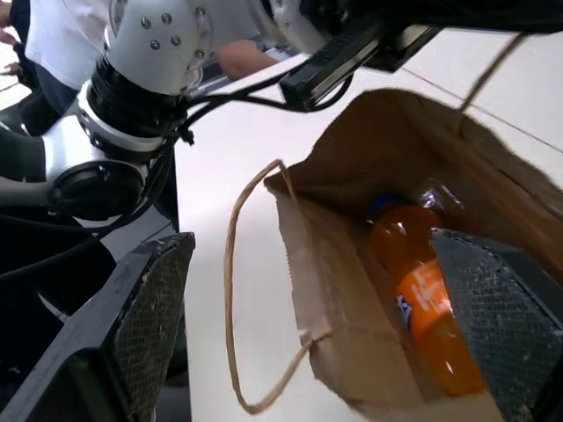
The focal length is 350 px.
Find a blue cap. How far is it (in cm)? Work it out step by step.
Pixel: (383, 200)
Endpoints: (370, 208), (398, 195)
Size in the image = sqrt((398 - 370)^2 + (208 - 195)^2) = 31 px
True size ≈ 2.6 cm
Distance from the camera = focal length * true size / size in the image = 350 * 2.6 / 31 = 29.4 cm
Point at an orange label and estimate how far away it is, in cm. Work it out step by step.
Pixel: (423, 301)
Endpoints: (412, 271), (434, 323)
Size in the image = sqrt((434 - 412)^2 + (323 - 271)^2) = 56 px
True size ≈ 3.5 cm
Distance from the camera = focal length * true size / size in the image = 350 * 3.5 / 56 = 21.9 cm
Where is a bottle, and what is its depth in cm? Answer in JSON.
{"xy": [403, 224], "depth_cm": 26.3}
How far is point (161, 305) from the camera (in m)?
0.077
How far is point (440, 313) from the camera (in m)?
0.200
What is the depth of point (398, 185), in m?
0.291
